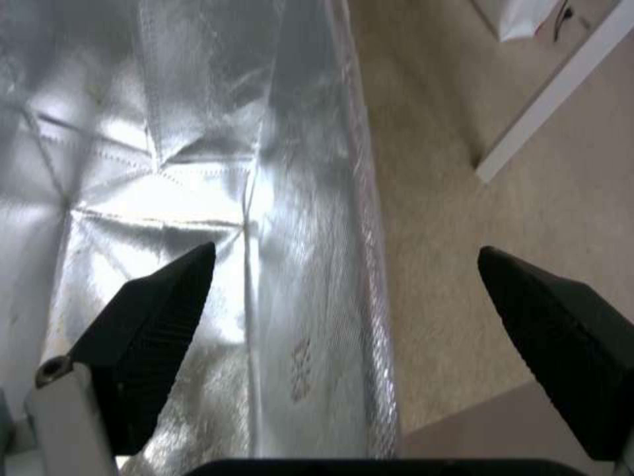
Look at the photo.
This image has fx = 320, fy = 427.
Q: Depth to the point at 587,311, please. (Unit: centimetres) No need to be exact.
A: 8 cm
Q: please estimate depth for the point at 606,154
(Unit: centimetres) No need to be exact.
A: 81 cm
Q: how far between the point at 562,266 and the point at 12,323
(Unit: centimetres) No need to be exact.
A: 75 cm
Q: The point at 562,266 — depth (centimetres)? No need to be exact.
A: 56 cm
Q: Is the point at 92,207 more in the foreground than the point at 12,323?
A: nope
